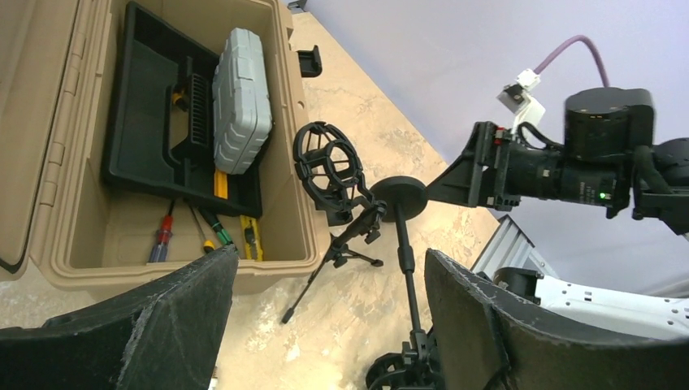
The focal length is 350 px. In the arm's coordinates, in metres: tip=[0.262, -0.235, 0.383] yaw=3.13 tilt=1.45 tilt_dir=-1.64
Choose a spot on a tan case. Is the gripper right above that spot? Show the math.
Tan case: pixel (80, 227)
Going straight down, the gripper lands at: (215, 369)
Gap right in the image ≈ -0.150 m
Gap up in the image ≈ 0.083 m
Image right, in the arm's axes = (cos(yaw), sin(yaw)) = (cos(3.13), sin(3.13)) = (-1.000, 0.012)
Image up, in the arm's axes = (-sin(yaw), cos(yaw)) = (-0.012, -1.000)
Move = gap right × image right + gap up × image up = -0.150 × (-1.000, 0.012) + 0.083 × (-0.012, -1.000) = (0.149, -0.085) m
Target = tip + move = (0.262, -0.235) + (0.149, -0.085) = (0.411, -0.320) m
Length of the move = √(0.149² + (-0.085)²) = 0.172 m
Lined up (within 0.02 m)? 0.172 ≥ 0.02, so no
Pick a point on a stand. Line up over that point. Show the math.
Stand: pixel (408, 370)
Going straight down, the gripper lands at: (215, 369)
Gap right in the image ≈ 0.229 m
Gap up in the image ≈ 0.004 m
Image right, in the arm's axes = (cos(yaw), sin(yaw)) = (cos(3.13), sin(3.13)) = (-1.000, 0.012)
Image up, in the arm's axes = (-sin(yaw), cos(yaw)) = (-0.012, -1.000)
Move = gap right × image right + gap up × image up = 0.229 × (-1.000, 0.012) + 0.004 × (-0.012, -1.000) = (-0.229, -0.001) m
Target = tip + move = (0.262, -0.235) + (-0.229, -0.001) = (0.033, -0.236) m
Length of the move = √((-0.229)² + (-0.001)²) = 0.229 m
Lined up to begin with (within 0.02 m)? 0.229 ≥ 0.02, so no
